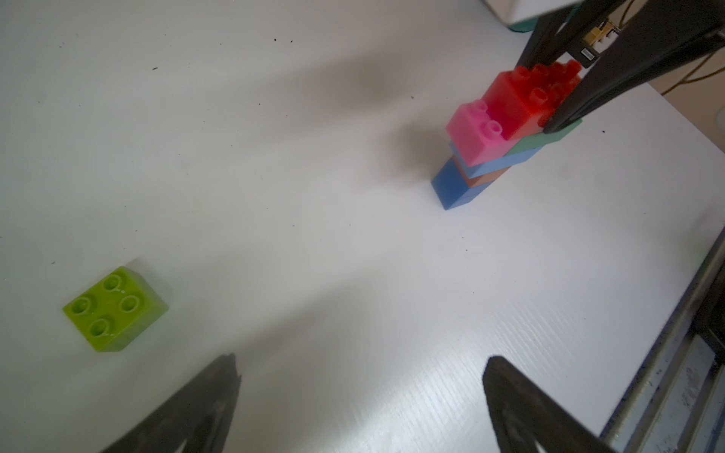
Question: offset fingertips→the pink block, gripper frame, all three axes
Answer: right by 72 millimeters, up by 65 millimeters, forward by 107 millimeters

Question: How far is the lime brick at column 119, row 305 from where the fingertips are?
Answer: approximately 144 millimeters

